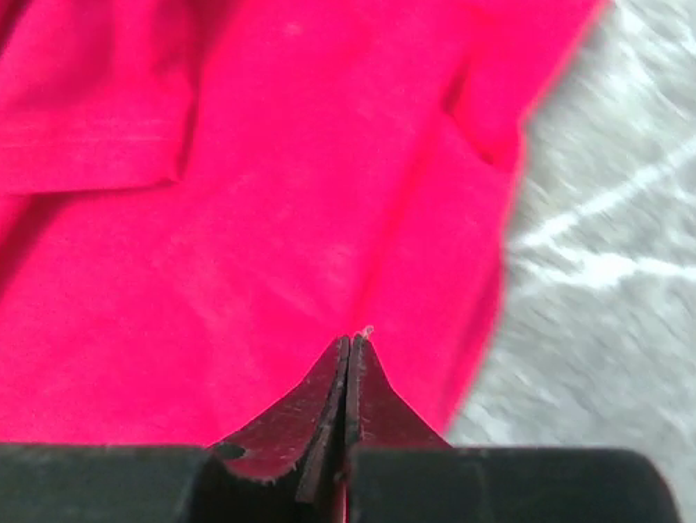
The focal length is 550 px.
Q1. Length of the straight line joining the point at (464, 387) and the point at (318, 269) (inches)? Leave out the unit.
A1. 3.0

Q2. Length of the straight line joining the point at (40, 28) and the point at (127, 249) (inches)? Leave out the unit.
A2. 3.5

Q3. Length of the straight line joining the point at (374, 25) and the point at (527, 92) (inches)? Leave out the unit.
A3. 2.4

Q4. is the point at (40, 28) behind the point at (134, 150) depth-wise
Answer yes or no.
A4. no

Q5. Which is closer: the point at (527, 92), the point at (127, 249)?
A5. point at (527, 92)

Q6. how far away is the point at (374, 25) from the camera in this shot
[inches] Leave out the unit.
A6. 8.1

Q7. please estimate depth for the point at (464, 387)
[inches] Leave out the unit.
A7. 8.6

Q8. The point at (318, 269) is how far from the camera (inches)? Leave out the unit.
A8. 8.9

